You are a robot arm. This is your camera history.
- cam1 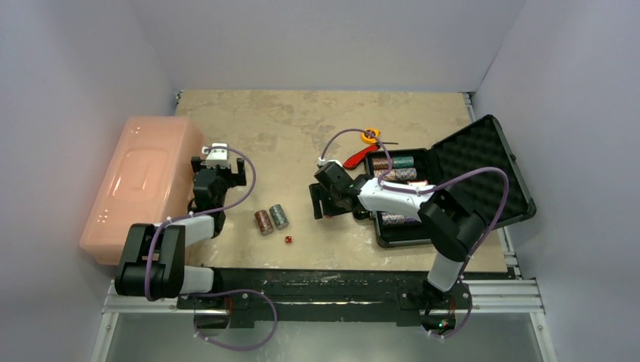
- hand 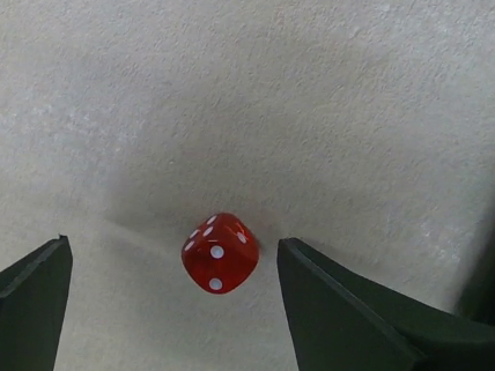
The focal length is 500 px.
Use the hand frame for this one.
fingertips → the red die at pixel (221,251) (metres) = 0.014
